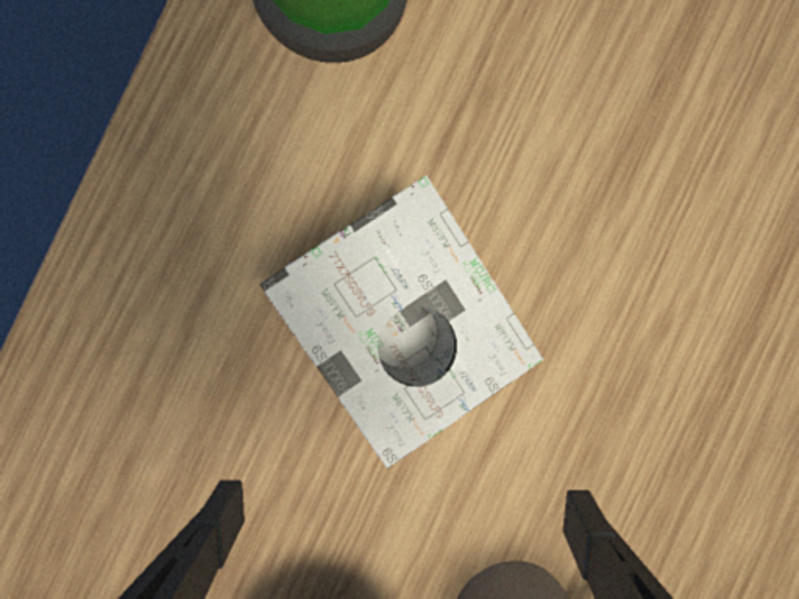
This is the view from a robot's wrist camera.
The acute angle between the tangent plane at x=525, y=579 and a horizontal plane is 90 degrees.
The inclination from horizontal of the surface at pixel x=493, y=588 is 90 degrees.
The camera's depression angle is 83 degrees.
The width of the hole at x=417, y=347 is 0.04 meters.
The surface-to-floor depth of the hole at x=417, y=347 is 0.05 meters.
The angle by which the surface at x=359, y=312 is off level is 0 degrees.
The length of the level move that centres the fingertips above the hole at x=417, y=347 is 0.03 meters.
